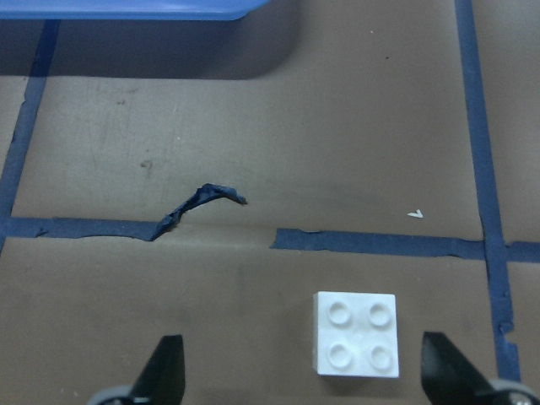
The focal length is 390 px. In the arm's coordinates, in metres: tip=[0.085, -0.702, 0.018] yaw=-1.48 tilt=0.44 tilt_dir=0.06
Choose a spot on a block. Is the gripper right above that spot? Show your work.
Block: pixel (355, 339)
Where the gripper would land: (298, 346)
Gap right in the image: about 0.021 m
Gap up in the image: about 0.002 m
Image right, in the arm's axes = (cos(yaw), sin(yaw)) = (cos(-1.48), sin(-1.48)) = (0.091, -0.996)
Image up, in the arm's axes = (-sin(yaw), cos(yaw)) = (0.996, 0.091)
Move = gap right * image right + gap up * image up = 0.021 * (0.091, -0.996) + 0.002 * (0.996, 0.091) = (0.004, -0.021) m
Goal = tip + move = (0.085, -0.702) + (0.004, -0.021) = (0.089, -0.723) m
Length of the move = sqrt(0.004^2 + (-0.021)^2) = 0.021 m
Lined up (within 0.02 m)? 0.021 >= 0.02, so no
